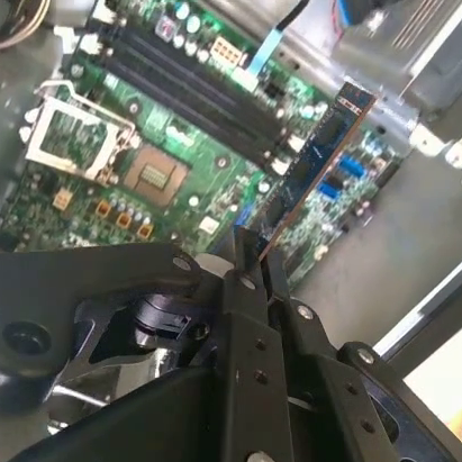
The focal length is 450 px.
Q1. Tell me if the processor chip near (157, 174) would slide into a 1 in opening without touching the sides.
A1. No

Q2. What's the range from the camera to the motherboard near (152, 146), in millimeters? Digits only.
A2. 332

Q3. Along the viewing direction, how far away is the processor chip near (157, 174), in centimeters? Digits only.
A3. 34.5

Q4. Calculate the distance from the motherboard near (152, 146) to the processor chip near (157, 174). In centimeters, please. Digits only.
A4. 2.3

